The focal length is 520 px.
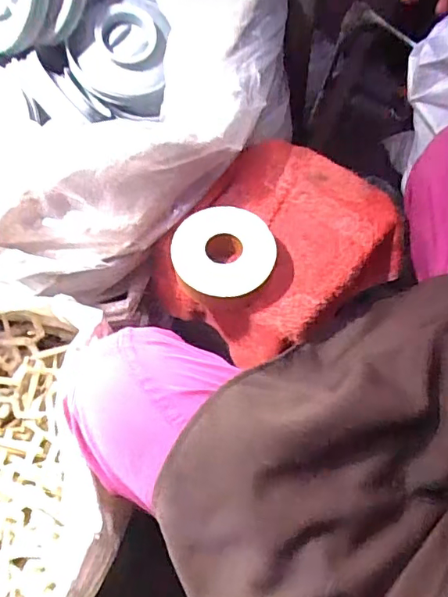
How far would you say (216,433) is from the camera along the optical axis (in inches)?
13.83

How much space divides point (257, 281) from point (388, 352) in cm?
13.6

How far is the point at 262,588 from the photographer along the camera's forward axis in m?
0.340

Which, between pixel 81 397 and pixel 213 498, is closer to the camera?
pixel 213 498

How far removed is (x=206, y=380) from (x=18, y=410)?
216 millimetres

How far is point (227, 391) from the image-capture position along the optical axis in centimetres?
38.2

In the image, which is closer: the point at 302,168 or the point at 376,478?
the point at 376,478

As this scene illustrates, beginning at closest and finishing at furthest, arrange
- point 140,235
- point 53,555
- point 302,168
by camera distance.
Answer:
point 53,555 < point 140,235 < point 302,168

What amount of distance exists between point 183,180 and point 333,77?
1.999ft

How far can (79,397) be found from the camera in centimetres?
38.8

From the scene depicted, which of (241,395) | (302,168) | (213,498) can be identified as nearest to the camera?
(213,498)

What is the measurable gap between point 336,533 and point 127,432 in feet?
0.527

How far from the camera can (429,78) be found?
615 mm

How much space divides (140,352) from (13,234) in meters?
0.170

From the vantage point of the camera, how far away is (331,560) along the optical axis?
0.338 meters

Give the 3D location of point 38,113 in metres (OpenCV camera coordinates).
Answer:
(-0.191, -0.191, 0.543)

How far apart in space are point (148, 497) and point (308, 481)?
11.7 centimetres

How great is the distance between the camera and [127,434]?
369 millimetres

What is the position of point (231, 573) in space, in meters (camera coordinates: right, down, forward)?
(0.005, 0.189, 0.349)

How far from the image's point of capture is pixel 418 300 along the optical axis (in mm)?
484

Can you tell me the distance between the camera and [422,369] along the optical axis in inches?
16.60

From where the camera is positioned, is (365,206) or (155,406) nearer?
(155,406)

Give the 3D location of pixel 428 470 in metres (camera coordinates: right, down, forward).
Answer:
(0.164, 0.138, 0.407)
